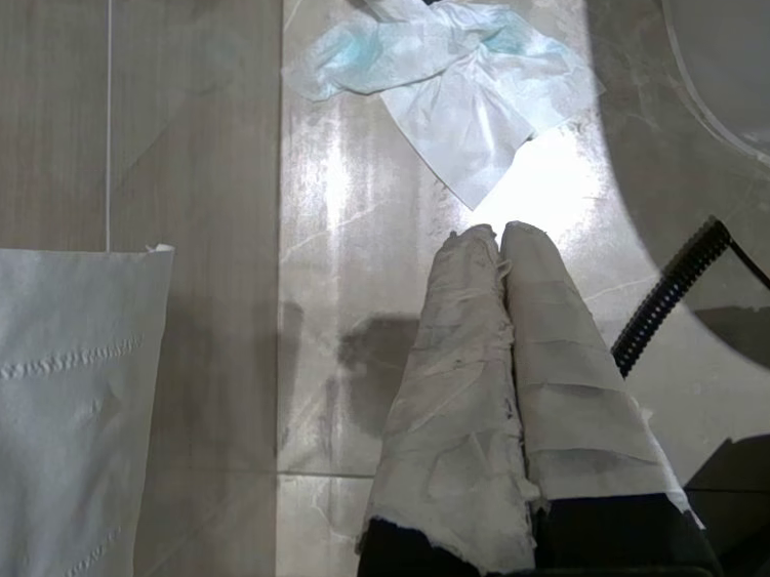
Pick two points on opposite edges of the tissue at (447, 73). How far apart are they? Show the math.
True span ≈ 14.0 cm
Endpoints: (406, 136), (494, 5)
Span in the image = sqrt((494 - 406)^2 + (136 - 5)^2) = 158 px
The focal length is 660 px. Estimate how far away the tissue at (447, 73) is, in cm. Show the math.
Distance from the camera = focal length * true span / span in the image = 660 * 14.0 / 158 = 58.5 cm
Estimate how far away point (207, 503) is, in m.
0.469
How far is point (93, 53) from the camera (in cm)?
31.5
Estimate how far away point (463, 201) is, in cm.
59.8
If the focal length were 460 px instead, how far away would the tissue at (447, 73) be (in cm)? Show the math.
Distance from the camera = focal length * true span / span in the image = 460 * 14.0 / 158 = 40.8 cm
